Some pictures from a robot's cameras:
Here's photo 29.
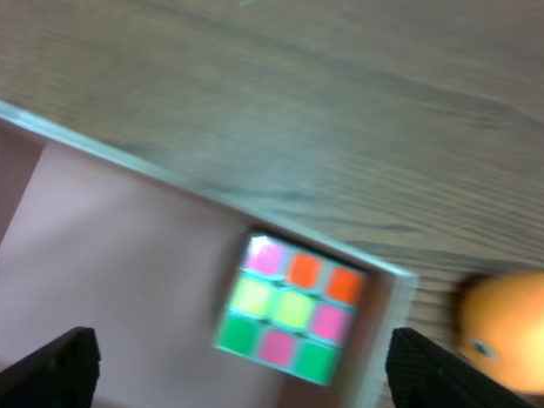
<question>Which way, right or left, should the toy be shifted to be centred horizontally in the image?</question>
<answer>Left.</answer>
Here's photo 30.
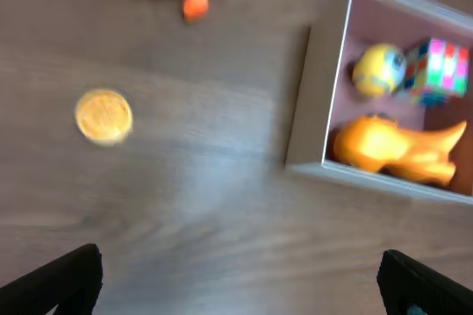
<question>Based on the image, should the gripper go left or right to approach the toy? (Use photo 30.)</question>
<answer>Right.</answer>
